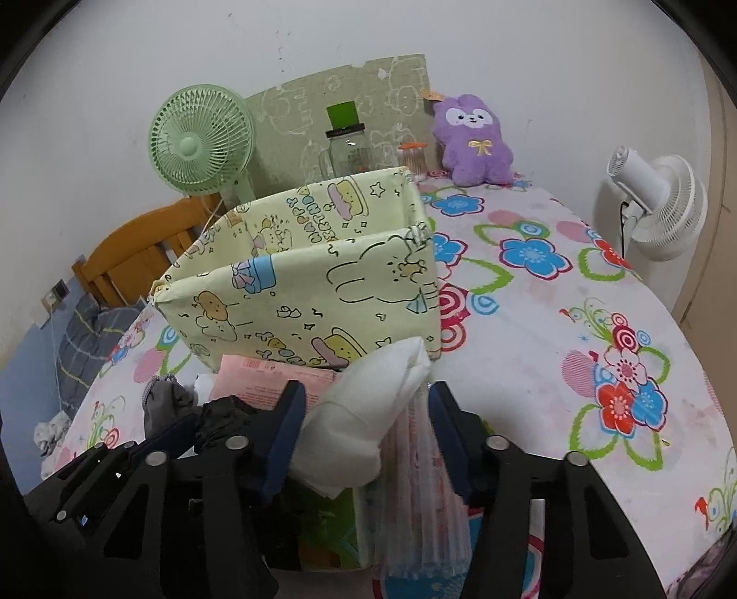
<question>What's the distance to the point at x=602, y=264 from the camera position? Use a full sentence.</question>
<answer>Along the camera's viewing axis, the point at x=602, y=264 is 221 mm out.</answer>
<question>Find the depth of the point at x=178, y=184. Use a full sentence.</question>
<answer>The distance between the lens and the point at x=178, y=184 is 401 mm.</answer>
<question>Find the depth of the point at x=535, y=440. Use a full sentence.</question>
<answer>The point at x=535, y=440 appears at a camera distance of 129 mm.</answer>
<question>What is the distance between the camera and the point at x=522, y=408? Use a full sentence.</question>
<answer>Measured from the camera, the point at x=522, y=408 is 146 mm away.</answer>
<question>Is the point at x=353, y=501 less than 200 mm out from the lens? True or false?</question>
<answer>True</answer>
